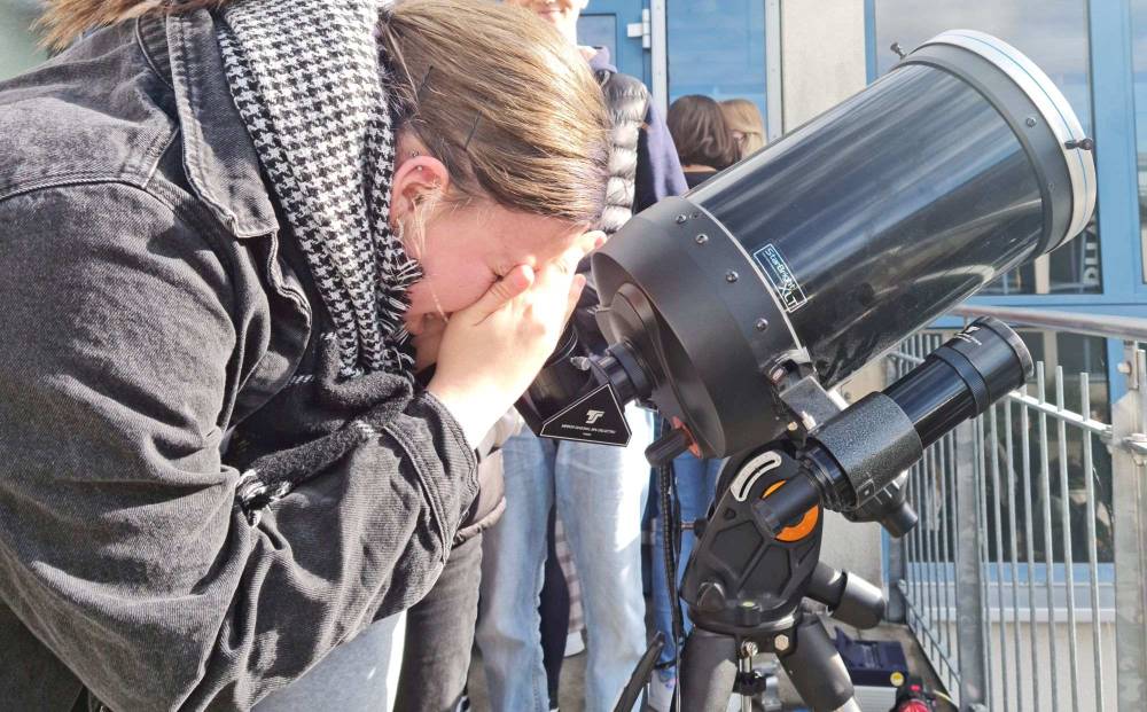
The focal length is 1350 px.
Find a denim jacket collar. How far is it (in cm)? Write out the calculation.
Location: (211, 125)
Opposite edges: (174, 15), (250, 235)
Size in the image = √((250 - 174)² + (235 - 15)²) = 233 px
Physical size ≈ 15.1 cm
Depth = focal length × physical size / size in the image = 1350 × 15.1 / 233 = 87.5 cm
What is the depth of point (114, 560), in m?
0.809
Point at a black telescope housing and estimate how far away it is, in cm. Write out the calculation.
Location: (841, 240)
Opposite edges: (610, 381), (1064, 102)
Size in the image = √((1064 - 610)² + (381 - 102)²) = 533 px
Physical size ≈ 41.5 cm
Depth = focal length × physical size / size in the image = 1350 × 41.5 / 533 = 105.1 cm
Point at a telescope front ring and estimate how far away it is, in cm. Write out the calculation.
Location: (1045, 106)
Opposite edges: (974, 30), (1093, 211)
Size in the image = √((1093 - 974)² + (211 - 30)²) = 217 px
Physical size ≈ 17.3 cm
Depth = focal length × physical size / size in the image = 1350 × 17.3 / 217 = 107.6 cm
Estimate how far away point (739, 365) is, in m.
0.995
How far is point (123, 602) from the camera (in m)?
0.810
